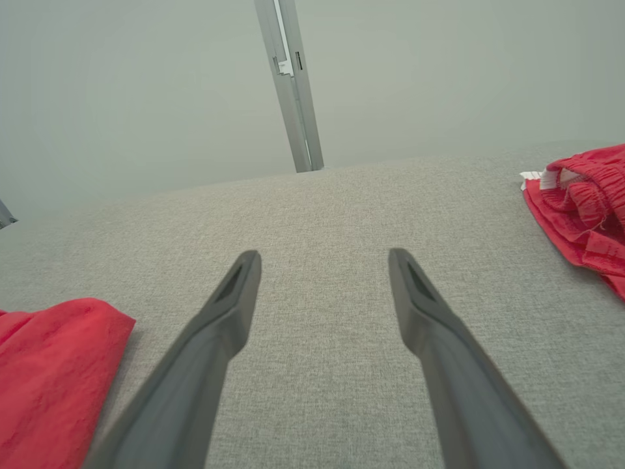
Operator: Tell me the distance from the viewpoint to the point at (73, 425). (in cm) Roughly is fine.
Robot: 18 cm
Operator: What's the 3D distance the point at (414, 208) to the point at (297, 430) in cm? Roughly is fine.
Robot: 22 cm
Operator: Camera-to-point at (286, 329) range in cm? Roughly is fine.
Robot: 23 cm
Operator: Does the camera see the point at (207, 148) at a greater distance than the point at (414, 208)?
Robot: yes
